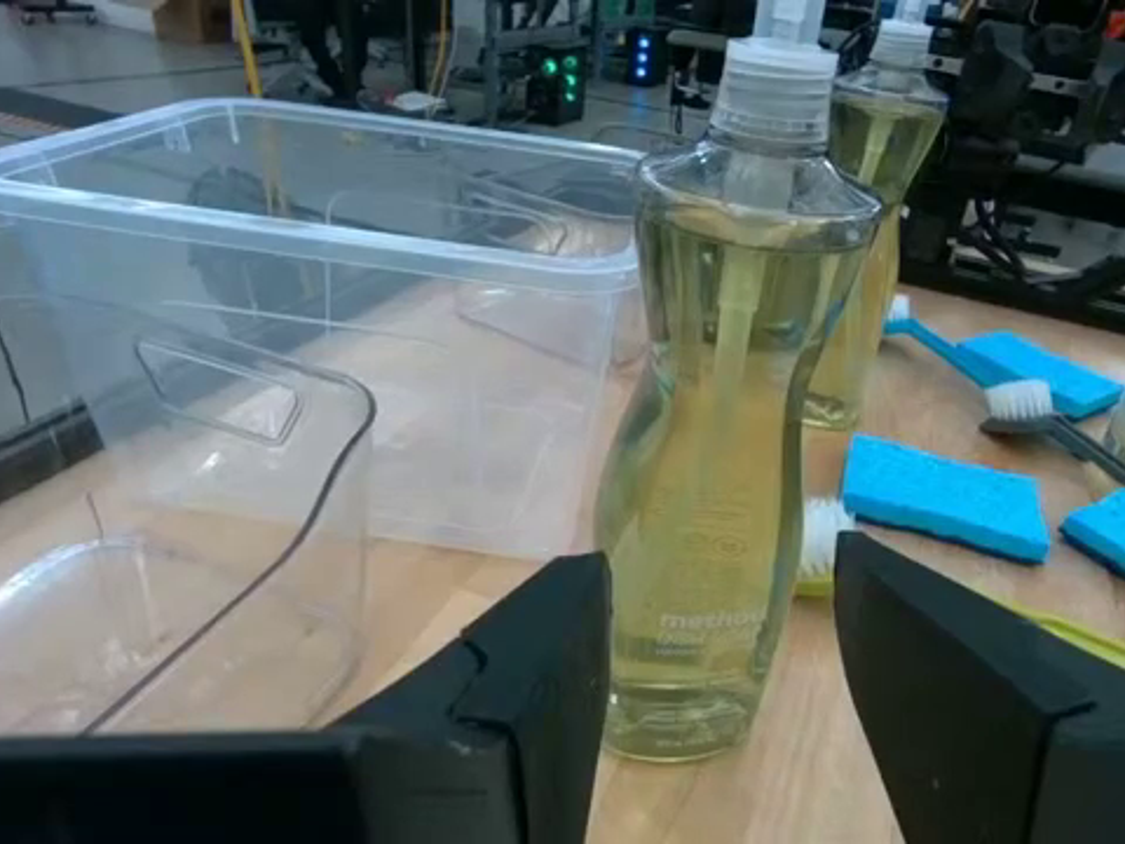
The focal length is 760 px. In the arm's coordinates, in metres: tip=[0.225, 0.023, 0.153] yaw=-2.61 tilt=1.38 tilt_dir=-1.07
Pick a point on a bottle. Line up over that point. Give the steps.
Bottle: at (755, 221)
Going straight down, the gripper lands: below the image
Error right in the image ≈ 0.011 m
Error up in the image ≈ 0.086 m
Image right, in the arm's axes = (cos(yaw), sin(yaw)) = (cos(-2.61), sin(-2.61)) = (-0.862, -0.507)
Image up, in the arm's axes = (-sin(yaw), cos(yaw)) = (0.507, -0.862)
Move = error right · image right + error up · image up = 0.011 · (-0.862, -0.507) + 0.086 · (0.507, -0.862) = (0.034, -0.080) m
Target = tip + move = (0.225, 0.023) + (0.034, -0.080) = (0.259, -0.057) m
Length of the move = √(0.034² + (-0.080)²) = 0.087 m
Lined up before the move (within 0.02 m)? 0.087 ≥ 0.02, so no
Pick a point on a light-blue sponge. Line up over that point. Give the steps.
Light-blue sponge: at (926, 493)
Going straight down, the gripper lands: below the image
Error right in the image ≈ 0.158 m
Error up in the image ≈ 0.240 m
Image right, in the arm's axes = (cos(yaw), sin(yaw)) = (cos(-2.61), sin(-2.61)) = (-0.862, -0.507)
Image up, in the arm's axes = (-sin(yaw), cos(yaw)) = (0.507, -0.862)
Move = error right · image right + error up · image up = 0.158 · (-0.862, -0.507) + 0.240 · (0.507, -0.862) = (-0.015, -0.287) m
Target = tip + move = (0.225, 0.023) + (-0.015, -0.287) = (0.210, -0.264) m
Length of the move = √((-0.015)² + (-0.287)²) = 0.287 m
Lined up before the move (within 0.02 m)? 0.287 ≥ 0.02, so no
